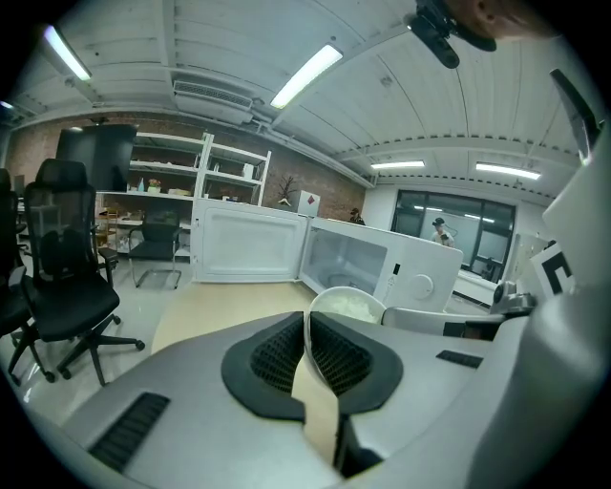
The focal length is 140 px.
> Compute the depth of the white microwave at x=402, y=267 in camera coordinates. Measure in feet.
0.7 ft.
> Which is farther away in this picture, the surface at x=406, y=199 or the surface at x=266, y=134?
The surface at x=406, y=199.
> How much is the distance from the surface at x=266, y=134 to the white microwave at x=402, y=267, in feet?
10.5 ft.
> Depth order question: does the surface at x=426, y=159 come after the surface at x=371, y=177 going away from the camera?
Nope.
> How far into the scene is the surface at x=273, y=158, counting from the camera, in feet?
9.3 ft.
